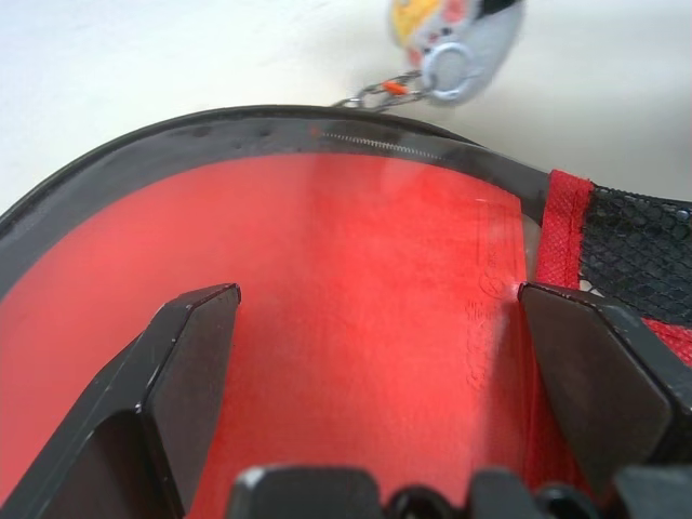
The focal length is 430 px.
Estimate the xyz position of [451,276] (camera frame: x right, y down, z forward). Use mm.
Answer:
(27, 3, 110)

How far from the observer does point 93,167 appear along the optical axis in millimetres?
132

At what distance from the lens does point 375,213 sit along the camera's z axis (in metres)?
0.123

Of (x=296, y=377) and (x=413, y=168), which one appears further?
(x=413, y=168)

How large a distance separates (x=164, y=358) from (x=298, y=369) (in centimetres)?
3.9

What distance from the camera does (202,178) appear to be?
13.1 centimetres

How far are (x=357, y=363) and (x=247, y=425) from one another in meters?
0.027

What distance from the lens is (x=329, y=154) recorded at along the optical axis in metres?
0.145

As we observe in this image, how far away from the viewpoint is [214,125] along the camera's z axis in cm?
14.9

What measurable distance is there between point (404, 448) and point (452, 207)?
69 mm

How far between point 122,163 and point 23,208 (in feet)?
0.099

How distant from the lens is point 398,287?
109 mm

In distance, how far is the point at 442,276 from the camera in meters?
0.110

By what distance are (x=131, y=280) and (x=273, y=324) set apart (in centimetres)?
4.0

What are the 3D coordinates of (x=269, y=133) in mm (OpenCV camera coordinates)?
(-26, -46, 150)

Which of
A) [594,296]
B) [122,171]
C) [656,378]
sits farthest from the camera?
[122,171]

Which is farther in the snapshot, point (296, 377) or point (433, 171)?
point (433, 171)

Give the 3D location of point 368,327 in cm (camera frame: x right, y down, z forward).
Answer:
(0.6, 1.5, 10.4)

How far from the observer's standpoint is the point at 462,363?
9.7cm

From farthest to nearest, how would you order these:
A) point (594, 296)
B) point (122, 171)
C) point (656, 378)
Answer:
point (122, 171)
point (594, 296)
point (656, 378)

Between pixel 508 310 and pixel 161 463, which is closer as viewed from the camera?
pixel 161 463

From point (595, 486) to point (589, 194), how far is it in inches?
2.97

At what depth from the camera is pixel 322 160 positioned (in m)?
0.139
